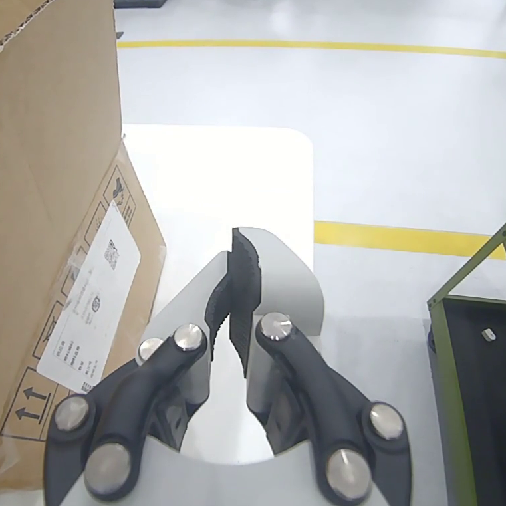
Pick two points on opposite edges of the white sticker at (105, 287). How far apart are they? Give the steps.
Real span ≈ 12.8 cm
Edges: (63, 385), (130, 232)
Apparent span = √((130 − 63)² + (385 − 232)²) = 167 px
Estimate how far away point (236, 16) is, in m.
2.203
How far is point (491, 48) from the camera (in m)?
1.805
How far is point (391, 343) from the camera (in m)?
0.909
